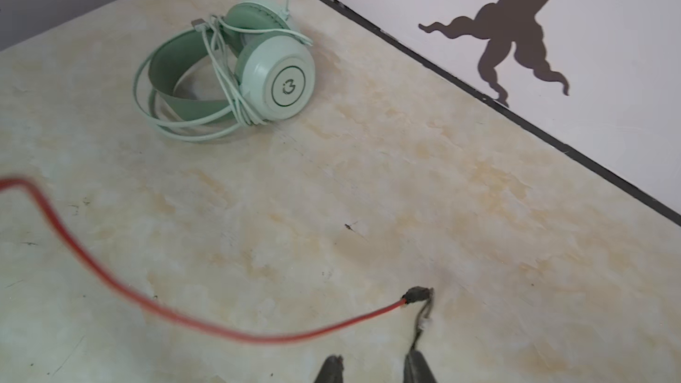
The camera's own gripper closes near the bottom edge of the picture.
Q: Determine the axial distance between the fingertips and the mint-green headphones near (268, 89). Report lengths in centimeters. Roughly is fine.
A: 32 centimeters
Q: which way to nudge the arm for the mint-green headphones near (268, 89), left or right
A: left
